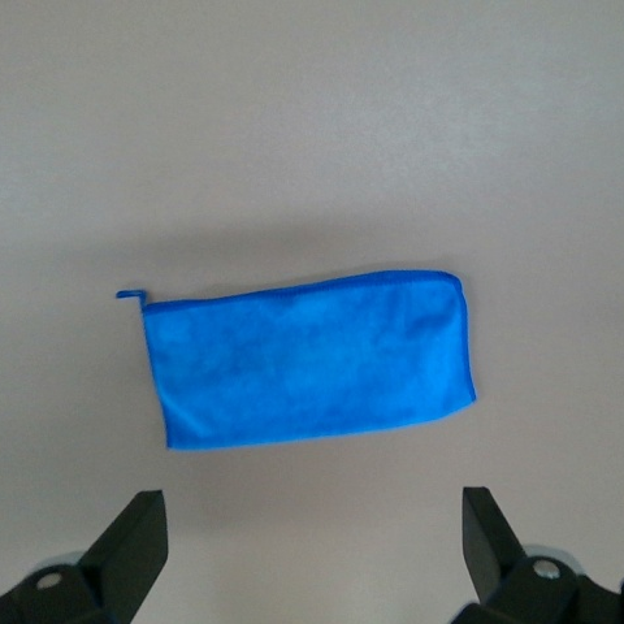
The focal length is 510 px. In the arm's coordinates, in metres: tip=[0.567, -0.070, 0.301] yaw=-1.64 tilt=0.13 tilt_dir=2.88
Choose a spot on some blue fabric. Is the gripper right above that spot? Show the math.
Blue fabric: pixel (354, 354)
Spot straight below the gripper: (339, 302)
Offset right in the picture ~ 0.012 m
Offset up in the picture ~ -0.048 m
Picture right, in the arm's axes = (cos(yaw), sin(yaw)) = (cos(-1.64), sin(-1.64)) = (-0.069, -0.998)
Picture up, in the arm's axes = (-sin(yaw), cos(yaw)) = (0.998, -0.069)
Move = offset right * picture right + offset up * picture up = 0.012 * (-0.069, -0.998) + (-0.048) * (0.998, -0.069) = (-0.049, -0.009) m
Target = tip + move = (0.567, -0.070) + (-0.049, -0.009) = (0.518, -0.079) m
Length of the move = sqrt((-0.049)**2 + (-0.009)**2) = 0.050 m
Lined up (within 0.02 m)? 0.050 >= 0.02, so no
